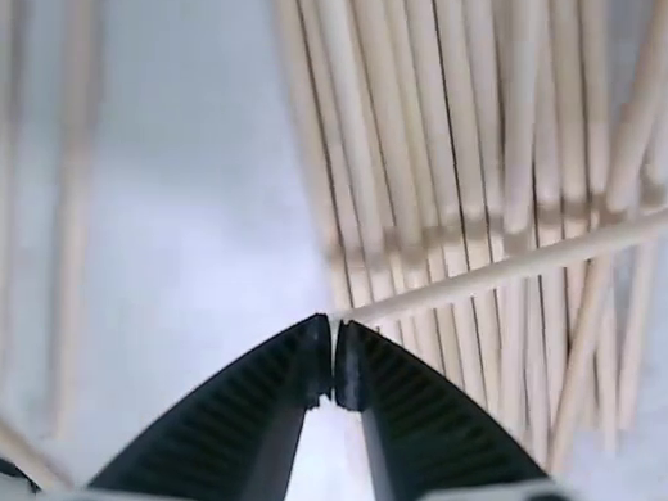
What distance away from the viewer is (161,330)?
16.9 centimetres

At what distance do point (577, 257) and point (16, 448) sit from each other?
18.2 cm

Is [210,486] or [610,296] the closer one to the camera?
[210,486]

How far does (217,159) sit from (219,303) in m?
0.04

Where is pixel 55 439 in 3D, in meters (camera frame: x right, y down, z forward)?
(-0.089, 0.060, 0.190)

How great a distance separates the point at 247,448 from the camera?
9.3 centimetres

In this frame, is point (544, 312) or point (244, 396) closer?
point (244, 396)

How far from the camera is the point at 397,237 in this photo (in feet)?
0.48

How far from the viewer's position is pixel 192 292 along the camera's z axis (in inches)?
6.37

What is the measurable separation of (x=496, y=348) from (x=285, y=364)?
0.07m

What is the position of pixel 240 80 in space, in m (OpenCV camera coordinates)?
(-0.022, -0.040, 0.136)

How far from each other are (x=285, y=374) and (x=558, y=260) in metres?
0.08

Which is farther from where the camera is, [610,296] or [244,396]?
[610,296]

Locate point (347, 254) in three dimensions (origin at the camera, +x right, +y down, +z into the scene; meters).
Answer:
(0.004, 0.001, 0.151)

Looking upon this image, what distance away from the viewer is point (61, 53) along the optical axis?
13.6 cm

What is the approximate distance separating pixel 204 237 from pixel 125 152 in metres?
0.03

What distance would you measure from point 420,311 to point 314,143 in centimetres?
5.3

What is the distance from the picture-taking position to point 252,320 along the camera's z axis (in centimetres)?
16.4

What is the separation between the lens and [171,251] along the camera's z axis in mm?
157

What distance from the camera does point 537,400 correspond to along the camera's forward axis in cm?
16.4

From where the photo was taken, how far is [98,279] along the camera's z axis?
16.3cm
